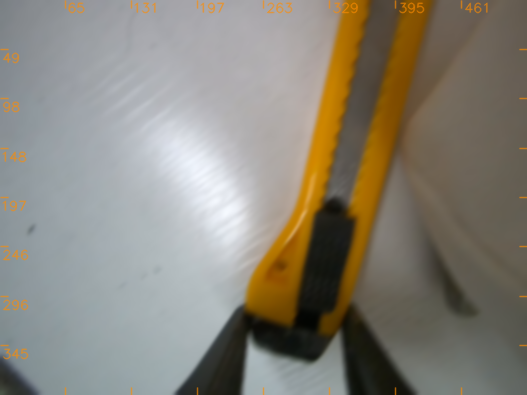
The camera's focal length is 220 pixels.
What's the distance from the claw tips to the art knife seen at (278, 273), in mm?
26 millimetres
